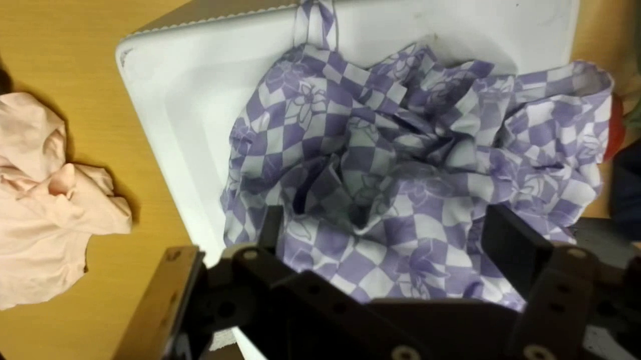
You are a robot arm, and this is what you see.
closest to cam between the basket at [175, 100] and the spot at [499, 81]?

The spot at [499, 81].

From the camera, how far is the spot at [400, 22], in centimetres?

About 20.5cm.

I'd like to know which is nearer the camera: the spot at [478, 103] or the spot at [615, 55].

The spot at [478, 103].

